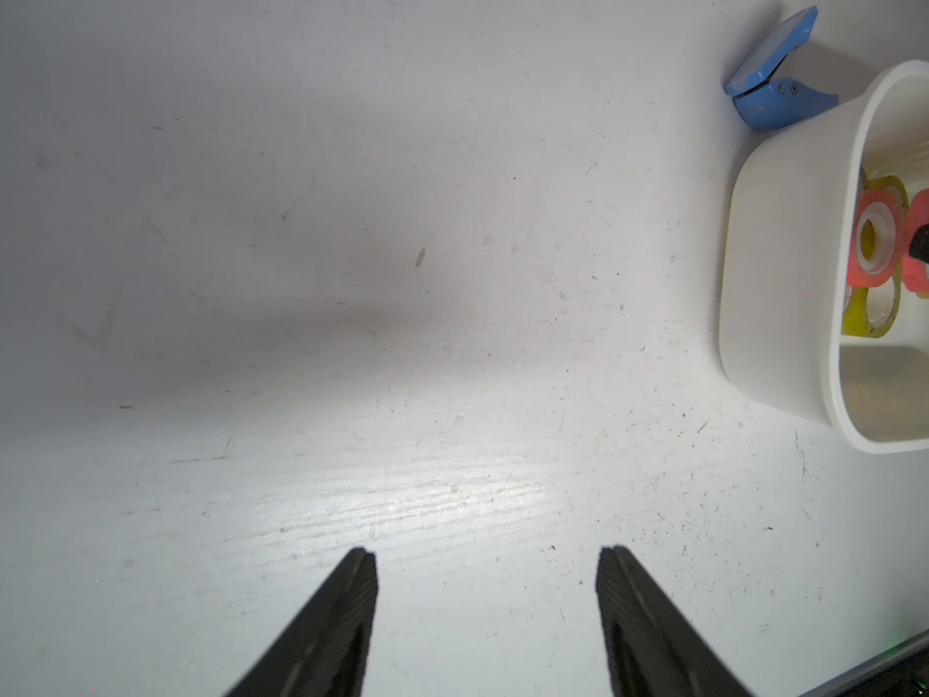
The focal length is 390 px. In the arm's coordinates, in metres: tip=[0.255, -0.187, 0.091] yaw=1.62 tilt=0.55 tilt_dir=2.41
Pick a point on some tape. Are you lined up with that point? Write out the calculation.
Tape: at (877, 243)
Going straight down, the gripper lands at: (418, 452)
Error right in the picture ≈ 0.258 m
Error up in the picture ≈ 0.090 m
Picture right, in the arm's axes = (cos(yaw), sin(yaw)) = (cos(1.62), sin(1.62)) = (-0.049, 0.999)
Picture up, in the arm's axes = (-sin(yaw), cos(yaw)) = (-0.999, -0.049)
Move = error right * picture right + error up * picture up = 0.258 * (-0.049, 0.999) + 0.090 * (-0.999, -0.049) = (-0.103, 0.253) m
Target = tip + move = (0.255, -0.187) + (-0.103, 0.253) = (0.152, 0.066) m
Length of the move = sqrt((-0.103)^2 + 0.253^2) = 0.273 m
Lined up (within 0.02 m)? 0.273 >= 0.02, so no
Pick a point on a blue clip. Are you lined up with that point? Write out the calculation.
Blue clip: at (773, 105)
Going straight down, the gripper lands at: (418, 452)
Error right in the picture ≈ 0.186 m
Error up in the picture ≈ 0.156 m
Picture right, in the arm's axes = (cos(yaw), sin(yaw)) = (cos(1.62), sin(1.62)) = (-0.049, 0.999)
Picture up, in the arm's axes = (-sin(yaw), cos(yaw)) = (-0.999, -0.049)
Move = error right * picture right + error up * picture up = 0.186 * (-0.049, 0.999) + 0.156 * (-0.999, -0.049) = (-0.165, 0.178) m
Target = tip + move = (0.255, -0.187) + (-0.165, 0.178) = (0.090, -0.009) m
Length of the move = sqrt((-0.165)^2 + 0.178^2) = 0.243 m
Lined up (within 0.02 m)? 0.243 >= 0.02, so no
